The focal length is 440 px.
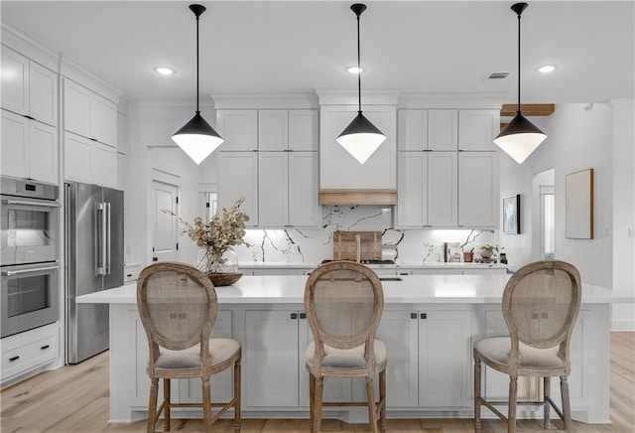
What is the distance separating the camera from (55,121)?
381cm

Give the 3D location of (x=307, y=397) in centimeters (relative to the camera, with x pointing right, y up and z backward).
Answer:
(-7, -113, -277)

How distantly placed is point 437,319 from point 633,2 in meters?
2.44

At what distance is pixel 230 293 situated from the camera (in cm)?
260

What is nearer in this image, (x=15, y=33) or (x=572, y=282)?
(x=572, y=282)

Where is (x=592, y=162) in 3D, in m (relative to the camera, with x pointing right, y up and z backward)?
(3.50, 0.69, -5.63)

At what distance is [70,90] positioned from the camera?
4008 millimetres

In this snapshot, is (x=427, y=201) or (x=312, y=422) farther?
(x=427, y=201)

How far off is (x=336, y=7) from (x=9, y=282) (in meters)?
3.06

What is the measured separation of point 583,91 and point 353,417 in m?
4.26

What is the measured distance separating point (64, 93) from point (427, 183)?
3713mm

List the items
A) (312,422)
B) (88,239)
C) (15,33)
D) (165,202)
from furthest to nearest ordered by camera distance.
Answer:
(165,202)
(88,239)
(15,33)
(312,422)

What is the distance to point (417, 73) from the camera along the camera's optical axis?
4297 mm

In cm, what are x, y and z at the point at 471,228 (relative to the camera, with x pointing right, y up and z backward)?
(175, -14, -501)

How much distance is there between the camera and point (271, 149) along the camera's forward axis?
501cm

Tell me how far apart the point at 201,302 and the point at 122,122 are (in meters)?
3.76

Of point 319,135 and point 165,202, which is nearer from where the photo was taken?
point 319,135

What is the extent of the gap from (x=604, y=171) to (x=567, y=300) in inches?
159

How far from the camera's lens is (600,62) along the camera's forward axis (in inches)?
155

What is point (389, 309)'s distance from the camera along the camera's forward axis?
8.99 ft

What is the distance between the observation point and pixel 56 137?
151 inches

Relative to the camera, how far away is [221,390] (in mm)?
2746

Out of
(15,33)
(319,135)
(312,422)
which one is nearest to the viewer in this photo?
(312,422)
